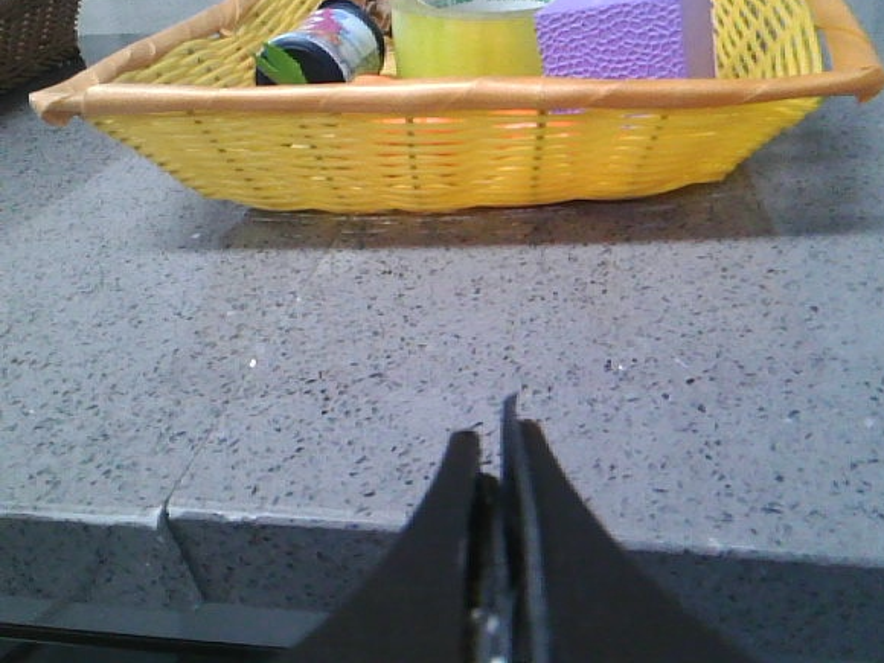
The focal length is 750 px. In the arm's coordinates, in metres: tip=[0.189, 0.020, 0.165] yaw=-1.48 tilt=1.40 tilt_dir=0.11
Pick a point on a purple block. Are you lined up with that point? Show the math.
Purple block: at (628, 26)
Going straight down, the gripper lands: below the picture
Gap right in the picture ~ 0.053 m
Gap up in the picture ~ 0.207 m
Picture right, in the arm's axes = (cos(yaw), sin(yaw)) = (cos(-1.48), sin(-1.48)) = (0.091, -0.996)
Picture up, in the arm's axes = (-sin(yaw), cos(yaw)) = (0.996, 0.091)
Move = gap right * picture right + gap up * picture up = 0.053 * (0.091, -0.996) + 0.207 * (0.996, 0.091) = (0.211, -0.034) m
Target = tip + move = (0.189, 0.020) + (0.211, -0.034) = (0.400, -0.014) m
Length of the move = sqrt(0.211**2 + (-0.034)**2) = 0.214 m
Lined up (within 0.02 m)? 0.214 >= 0.02, so no
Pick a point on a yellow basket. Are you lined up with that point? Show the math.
Yellow basket: at (458, 145)
Going straight down, the gripper lands: below the picture
Gap right in the picture ~ -0.014 m
Gap up in the picture ~ 0.170 m
Picture right, in the arm's axes = (cos(yaw), sin(yaw)) = (cos(-1.48), sin(-1.48)) = (0.091, -0.996)
Picture up, in the arm's axes = (-sin(yaw), cos(yaw)) = (0.996, 0.091)
Move = gap right * picture right + gap up * picture up = -0.014 * (0.091, -0.996) + 0.170 * (0.996, 0.091) = (0.168, 0.029) m
Target = tip + move = (0.189, 0.020) + (0.168, 0.029) = (0.357, 0.049) m
Length of the move = sqrt(0.168**2 + 0.029**2) = 0.170 m
Lined up (within 0.02 m)? 0.170 >= 0.02, so no
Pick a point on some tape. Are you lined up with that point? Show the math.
Tape: at (465, 26)
Going straight down, the gripper lands: below the picture
Gap right in the picture ~ -0.011 m
Gap up in the picture ~ 0.275 m
Picture right, in the arm's axes = (cos(yaw), sin(yaw)) = (cos(-1.48), sin(-1.48)) = (0.091, -0.996)
Picture up, in the arm's axes = (-sin(yaw), cos(yaw)) = (0.996, 0.091)
Move = gap right * picture right + gap up * picture up = -0.011 * (0.091, -0.996) + 0.275 * (0.996, 0.091) = (0.273, 0.036) m
Target = tip + move = (0.189, 0.020) + (0.273, 0.036) = (0.462, 0.056) m
Length of the move = sqrt(0.273**2 + 0.036**2) = 0.275 m
Lined up (within 0.02 m)? 0.275 >= 0.02, so no
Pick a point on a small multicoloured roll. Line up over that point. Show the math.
Small multicoloured roll: at (323, 46)
Going straight down, the gripper lands: below the picture
Gap right in the picture ~ -0.081 m
Gap up in the picture ~ 0.284 m
Picture right, in the arm's axes = (cos(yaw), sin(yaw)) = (cos(-1.48), sin(-1.48)) = (0.091, -0.996)
Picture up, in the arm's axes = (-sin(yaw), cos(yaw)) = (0.996, 0.091)
Move = gap right * picture right + gap up * picture up = -0.081 * (0.091, -0.996) + 0.284 * (0.996, 0.091) = (0.275, 0.107) m
Target = tip + move = (0.189, 0.020) + (0.275, 0.107) = (0.464, 0.127) m
Length of the move = sqrt(0.275**2 + 0.107**2) = 0.295 m
Lined up to begin with (within 0.02 m)? 0.295 >= 0.02, so no
